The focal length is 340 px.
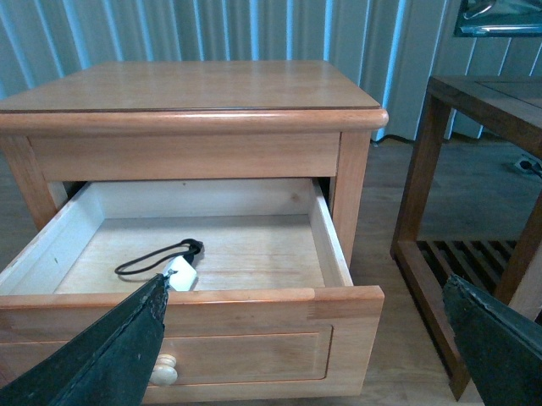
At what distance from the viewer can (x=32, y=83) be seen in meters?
1.55

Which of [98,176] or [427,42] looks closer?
[98,176]

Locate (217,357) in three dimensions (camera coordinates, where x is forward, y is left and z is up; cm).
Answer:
(29.8, 4.8, -13.4)

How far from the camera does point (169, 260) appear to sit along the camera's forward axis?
0.46 m

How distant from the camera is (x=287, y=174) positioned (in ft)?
1.43

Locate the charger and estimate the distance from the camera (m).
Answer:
[180, 273], 0.414 m

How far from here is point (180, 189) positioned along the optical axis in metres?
0.52

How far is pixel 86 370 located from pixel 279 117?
1.154 feet

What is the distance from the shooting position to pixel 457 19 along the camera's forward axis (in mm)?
449

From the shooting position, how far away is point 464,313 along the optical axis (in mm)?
89

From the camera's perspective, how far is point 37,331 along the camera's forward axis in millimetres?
275

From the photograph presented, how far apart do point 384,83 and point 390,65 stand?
8.2 centimetres

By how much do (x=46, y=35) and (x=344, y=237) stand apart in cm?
164.4

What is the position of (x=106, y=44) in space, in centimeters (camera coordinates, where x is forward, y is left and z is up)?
(148.4, 73.4, 72.5)

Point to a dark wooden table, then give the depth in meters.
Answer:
(474, 110), 0.539 meters

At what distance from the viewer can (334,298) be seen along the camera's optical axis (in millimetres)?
267

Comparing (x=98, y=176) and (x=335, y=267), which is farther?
(x=98, y=176)

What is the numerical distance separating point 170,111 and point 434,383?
0.65 meters

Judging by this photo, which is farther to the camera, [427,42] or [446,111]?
[427,42]
